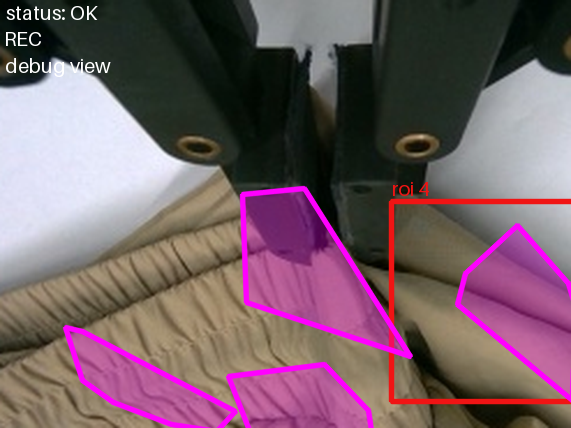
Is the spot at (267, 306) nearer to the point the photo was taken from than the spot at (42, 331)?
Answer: yep
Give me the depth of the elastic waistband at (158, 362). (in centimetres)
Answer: 14.0 cm
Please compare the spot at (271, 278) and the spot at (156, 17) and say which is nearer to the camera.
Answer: the spot at (156, 17)
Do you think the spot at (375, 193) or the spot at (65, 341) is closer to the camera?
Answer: the spot at (375, 193)
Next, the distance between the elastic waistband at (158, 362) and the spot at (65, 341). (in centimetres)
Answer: 2.4 cm
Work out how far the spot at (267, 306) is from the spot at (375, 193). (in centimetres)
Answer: 5.4 cm
